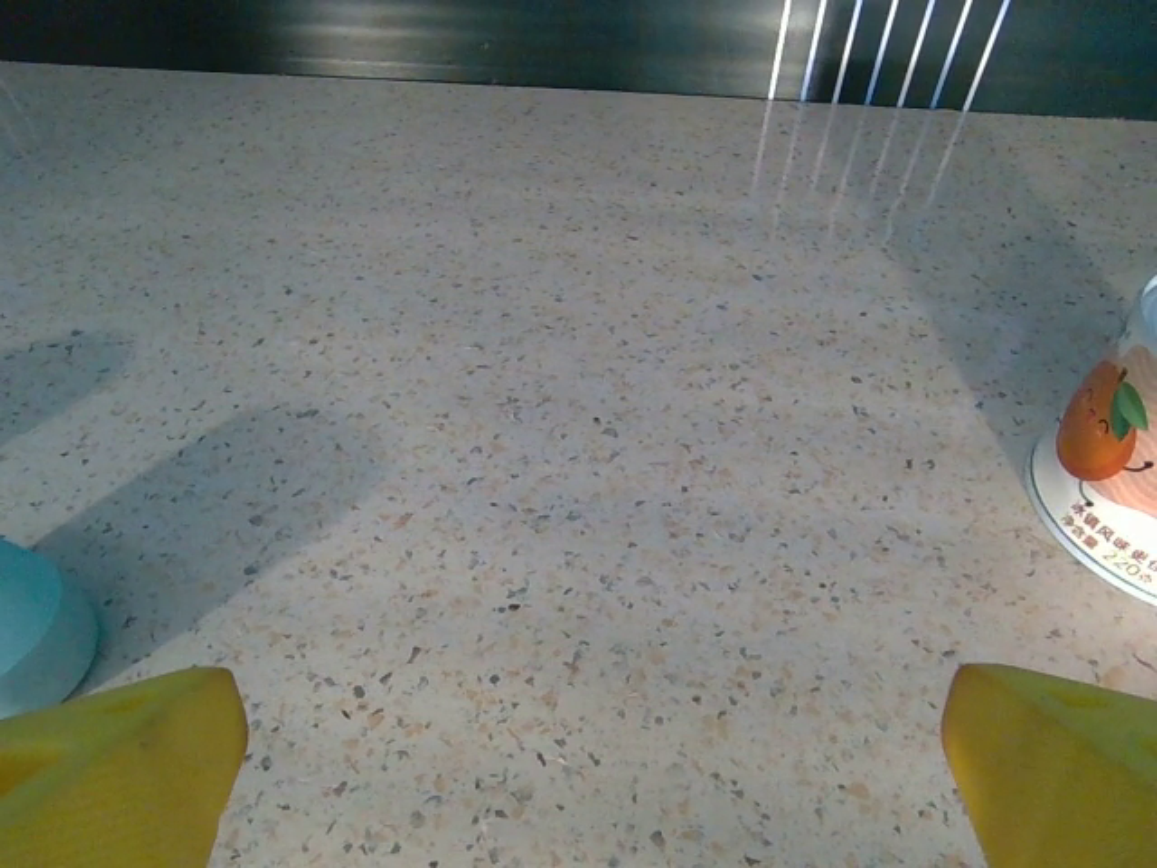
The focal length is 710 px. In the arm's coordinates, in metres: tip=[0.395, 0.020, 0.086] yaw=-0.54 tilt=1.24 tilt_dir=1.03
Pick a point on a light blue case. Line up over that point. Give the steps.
Light blue case: pixel (37, 633)
Where the gripper would land: (584, 862)
Offset right in the image: about -0.124 m
Offset up in the image: about 0.038 m
Image right, in the arm's axes = (cos(yaw), sin(yaw)) = (cos(-0.54), sin(-0.54)) = (0.858, -0.514)
Image up, in the arm's axes = (-sin(yaw), cos(yaw)) = (0.514, 0.858)
Move = offset right * image right + offset up * image up = -0.124 * (0.858, -0.514) + 0.038 * (0.514, 0.858) = (-0.087, 0.096) m
Target = tip + move = (0.395, 0.020) + (-0.087, 0.096) = (0.308, 0.116) m
Length of the move = sqrt((-0.087)^2 + 0.096^2) = 0.130 m
Already lined up (within 0.02 m)? 0.130 >= 0.02, so no
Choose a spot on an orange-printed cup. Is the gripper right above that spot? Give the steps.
Orange-printed cup: pixel (1101, 474)
Where the gripper would land: (584, 862)
Offset right in the image: about 0.136 m
Offset up in the image: about 0.084 m
Image right, in the arm's axes = (cos(yaw), sin(yaw)) = (cos(-0.54), sin(-0.54)) = (0.858, -0.514)
Image up, in the arm's axes = (-sin(yaw), cos(yaw)) = (0.514, 0.858)
Move = offset right * image right + offset up * image up = 0.136 * (0.858, -0.514) + 0.084 * (0.514, 0.858) = (0.160, 0.002) m
Target = tip + move = (0.395, 0.020) + (0.160, 0.002) = (0.555, 0.022) m
Length of the move = sqrt(0.160^2 + 0.002^2) = 0.160 m
Lined up (within 0.02 m)? 0.160 >= 0.02, so no
